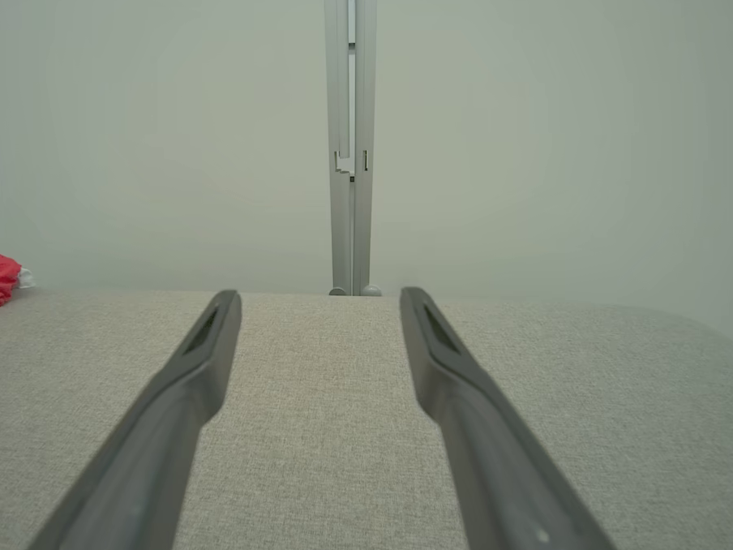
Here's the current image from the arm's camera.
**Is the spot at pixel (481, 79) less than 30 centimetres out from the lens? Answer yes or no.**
no

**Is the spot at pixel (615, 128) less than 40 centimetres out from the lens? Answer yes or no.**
no

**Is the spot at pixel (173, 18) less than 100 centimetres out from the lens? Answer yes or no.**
yes

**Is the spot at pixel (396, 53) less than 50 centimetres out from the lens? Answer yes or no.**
no

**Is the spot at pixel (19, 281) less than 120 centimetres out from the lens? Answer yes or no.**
yes

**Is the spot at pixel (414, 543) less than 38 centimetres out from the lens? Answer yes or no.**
yes

